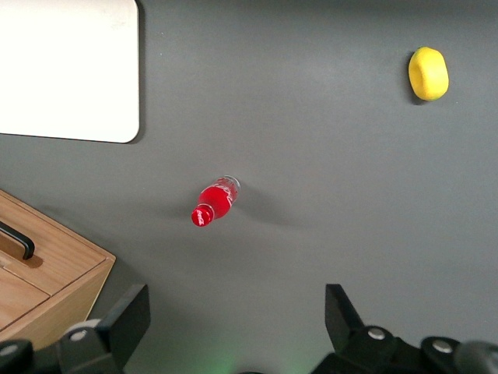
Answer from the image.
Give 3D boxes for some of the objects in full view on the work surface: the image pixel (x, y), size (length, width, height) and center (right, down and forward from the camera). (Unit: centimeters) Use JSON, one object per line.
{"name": "red soda bottle", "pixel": [215, 201], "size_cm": [4.6, 4.3, 19.1], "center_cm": [-4.5, 1.2, 49.3]}
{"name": "yellow lemon", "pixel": [428, 72], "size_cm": [8.4, 5.0, 3.9], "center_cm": [29.3, -18.7, 49.1]}

